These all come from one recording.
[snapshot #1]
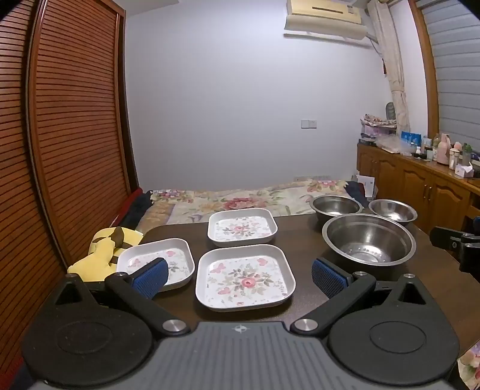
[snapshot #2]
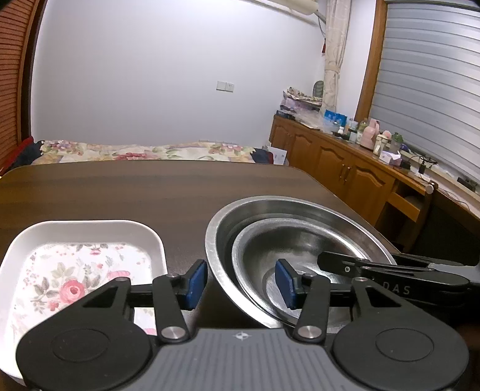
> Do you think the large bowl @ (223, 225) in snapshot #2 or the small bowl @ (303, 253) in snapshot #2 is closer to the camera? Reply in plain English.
Between the large bowl @ (223, 225) in snapshot #2 and the small bowl @ (303, 253) in snapshot #2, the lens is nearest to the large bowl.
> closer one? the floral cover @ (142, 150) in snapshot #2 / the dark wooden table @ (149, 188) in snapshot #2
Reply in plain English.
Of the floral cover @ (142, 150) in snapshot #2 and the dark wooden table @ (149, 188) in snapshot #2, the camera is closer to the dark wooden table.
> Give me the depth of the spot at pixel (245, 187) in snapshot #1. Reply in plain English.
From where the picture was taken, the spot at pixel (245, 187) in snapshot #1 is about 8 feet away.
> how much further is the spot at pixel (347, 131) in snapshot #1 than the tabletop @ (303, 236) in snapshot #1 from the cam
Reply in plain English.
The spot at pixel (347, 131) in snapshot #1 is farther from the camera than the tabletop @ (303, 236) in snapshot #1 by 6 feet.
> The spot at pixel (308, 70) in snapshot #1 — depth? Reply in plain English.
Seen from the camera, the spot at pixel (308, 70) in snapshot #1 lies at a depth of 6 feet.
